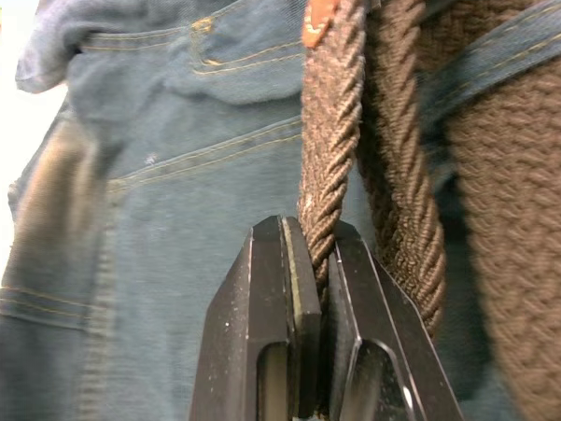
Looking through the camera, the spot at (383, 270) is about 7 centimetres away.
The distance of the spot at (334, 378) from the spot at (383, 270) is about 2 centimetres.
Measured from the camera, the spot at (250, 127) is 17 centimetres away.
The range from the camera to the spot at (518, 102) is 9 centimetres.
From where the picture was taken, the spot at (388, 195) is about 8 centimetres away.
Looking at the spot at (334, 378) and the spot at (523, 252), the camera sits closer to the spot at (334, 378).
